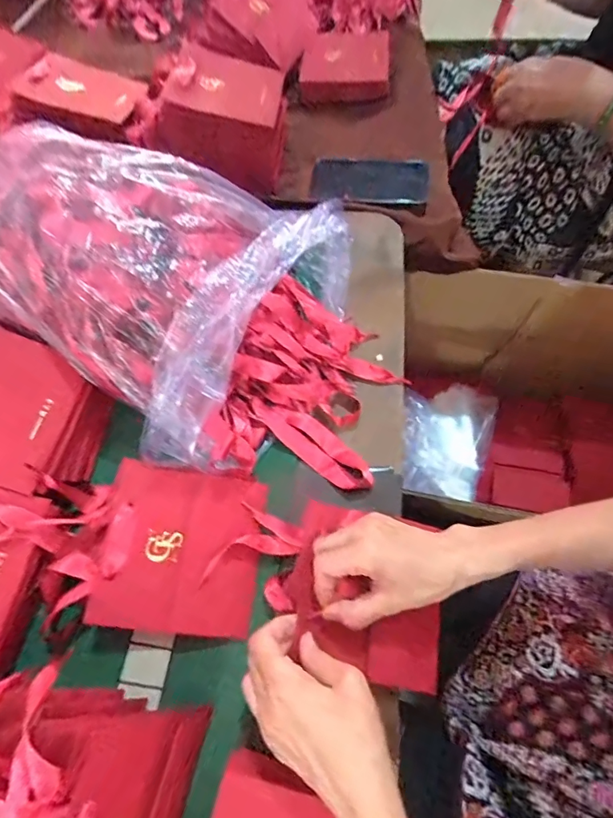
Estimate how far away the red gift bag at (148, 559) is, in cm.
40.8
